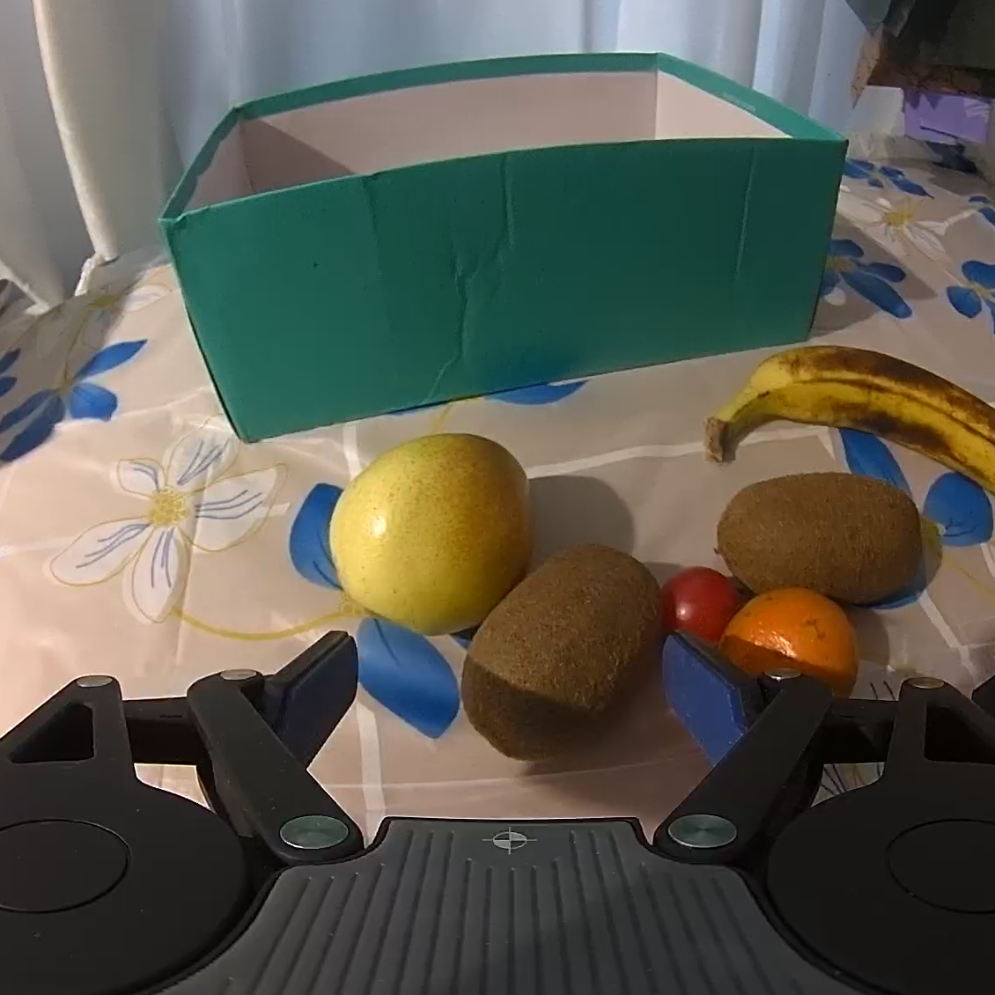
Can you tell me whether the yellow pear or the green box located at (506, 298) is smaller in real life? the yellow pear
How should the cherry tomato located at (700, 601) be displaced, using the camera's left/right, up/down and forward/back directions, so that it sits where the green box located at (506, 298) is? Measure in centimetres. 6 cm left; 11 cm up; 6 cm forward
Which side of the image would the green box located at (506, 298) move toward on its way to the orange located at (792, 637), the left or the right? right
Across the image, toward the yellow pear, which way does the orange located at (792, 637) need to go? Left or right? left
With respect to the camera, is the green box located at (506, 298) moved farther or closer when it's brought to the orange located at (792, 637)? closer
